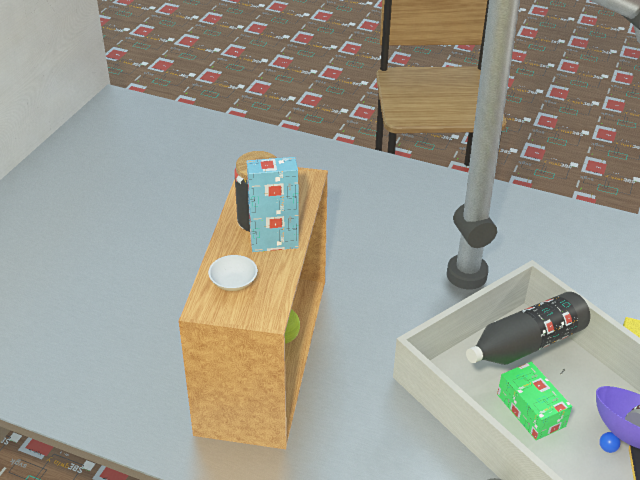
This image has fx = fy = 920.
What depth would a depth sensor at the camera report for the box at (x=273, y=203)? No need to be exact. Tell me briefly.
Answer: I'd say 6 ft.
Would a 0.7 ft slot accommodate the box at (x=273, y=203) widthwise? Reply YES or NO.
Answer: YES
How far away does the ball sit from the point where this was shot? No need to be exact. Tell me briefly.
Answer: About 6 ft.
I'd like the distance from the camera to the bowl at (x=233, y=272). No need to be exact. Tell me briefly.
Answer: That's 6 ft.
Planning a pinch grasp: is the bottle narrower than the 0.2 ft finger gap? Reply YES or NO.
Answer: NO
